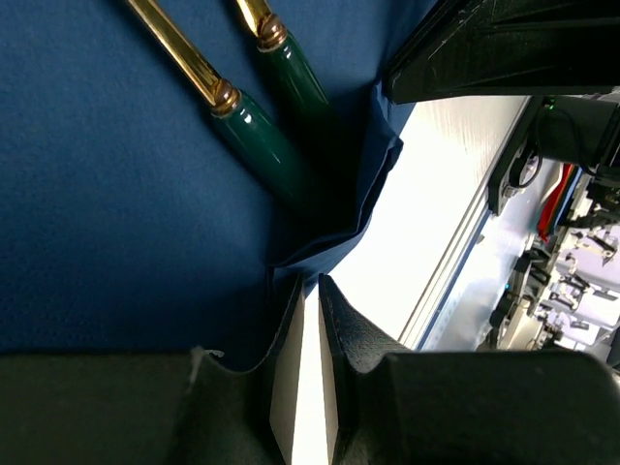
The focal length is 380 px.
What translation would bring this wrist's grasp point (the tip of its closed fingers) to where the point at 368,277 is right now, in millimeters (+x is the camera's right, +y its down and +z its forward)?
(33, 5, 63)

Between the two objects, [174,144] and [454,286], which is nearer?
[174,144]

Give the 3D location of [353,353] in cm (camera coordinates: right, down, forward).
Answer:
(0.8, 2.3, 7.5)

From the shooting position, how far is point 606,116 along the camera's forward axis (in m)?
0.343

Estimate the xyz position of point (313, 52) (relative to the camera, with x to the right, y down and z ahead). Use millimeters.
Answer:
(0, -56, 115)

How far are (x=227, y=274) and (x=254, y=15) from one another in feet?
0.235

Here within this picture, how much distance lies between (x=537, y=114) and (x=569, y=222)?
2874 mm

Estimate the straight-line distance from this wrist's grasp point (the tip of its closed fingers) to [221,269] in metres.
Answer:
0.043

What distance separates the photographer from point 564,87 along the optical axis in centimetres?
13.7

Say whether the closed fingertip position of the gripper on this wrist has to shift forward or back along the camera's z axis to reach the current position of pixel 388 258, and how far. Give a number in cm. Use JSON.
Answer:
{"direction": "forward", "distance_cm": 7.7}

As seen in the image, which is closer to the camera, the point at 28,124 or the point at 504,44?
the point at 28,124

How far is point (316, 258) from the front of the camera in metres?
0.135

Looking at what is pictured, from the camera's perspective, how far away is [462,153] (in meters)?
0.265

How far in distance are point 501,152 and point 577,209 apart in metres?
2.837

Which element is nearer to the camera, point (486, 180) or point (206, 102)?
point (206, 102)

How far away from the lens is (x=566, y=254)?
3526 mm

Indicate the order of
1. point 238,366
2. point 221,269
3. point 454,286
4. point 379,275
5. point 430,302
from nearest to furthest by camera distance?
point 238,366 < point 221,269 < point 379,275 < point 430,302 < point 454,286

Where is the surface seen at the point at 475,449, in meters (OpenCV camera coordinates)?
(0.013, 0.016, 0.029)

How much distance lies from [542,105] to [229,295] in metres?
0.387

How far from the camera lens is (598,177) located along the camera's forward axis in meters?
0.353

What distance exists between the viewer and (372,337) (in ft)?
0.283

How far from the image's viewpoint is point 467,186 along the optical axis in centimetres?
30.5

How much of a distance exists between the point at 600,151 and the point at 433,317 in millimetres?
216

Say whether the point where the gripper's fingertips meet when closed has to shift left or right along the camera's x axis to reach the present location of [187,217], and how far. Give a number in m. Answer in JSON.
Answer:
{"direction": "left", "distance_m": 0.031}

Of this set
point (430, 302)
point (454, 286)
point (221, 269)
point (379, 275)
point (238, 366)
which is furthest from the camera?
point (454, 286)

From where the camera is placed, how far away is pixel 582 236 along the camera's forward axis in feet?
10.598

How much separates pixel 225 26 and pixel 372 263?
147 millimetres
